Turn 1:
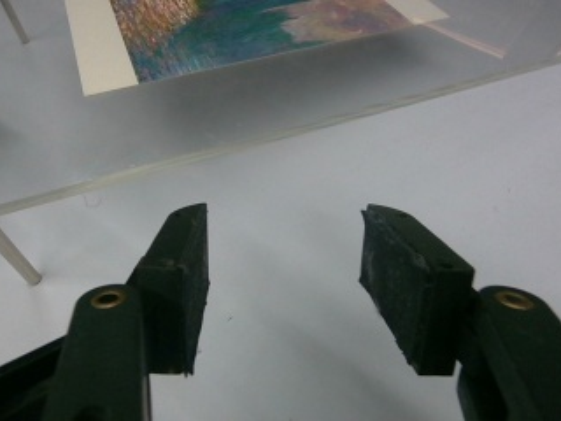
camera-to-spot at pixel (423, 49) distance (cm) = 23.5
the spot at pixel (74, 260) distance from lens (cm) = 17.5
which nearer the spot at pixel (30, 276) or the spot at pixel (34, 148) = spot at pixel (30, 276)
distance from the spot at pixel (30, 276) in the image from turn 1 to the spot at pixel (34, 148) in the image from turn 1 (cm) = 9.4
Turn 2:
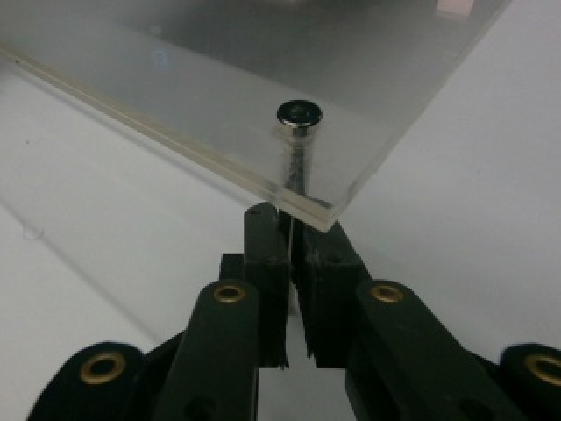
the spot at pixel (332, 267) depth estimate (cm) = 7.5
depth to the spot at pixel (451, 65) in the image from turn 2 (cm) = 17.4
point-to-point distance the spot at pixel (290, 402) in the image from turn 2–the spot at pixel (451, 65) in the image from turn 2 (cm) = 15.4
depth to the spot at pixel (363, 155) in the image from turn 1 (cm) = 19.4
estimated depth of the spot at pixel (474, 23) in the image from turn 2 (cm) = 18.9
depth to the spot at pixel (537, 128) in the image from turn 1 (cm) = 19.4
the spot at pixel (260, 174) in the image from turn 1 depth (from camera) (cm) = 19.3
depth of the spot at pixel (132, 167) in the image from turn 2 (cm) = 16.0
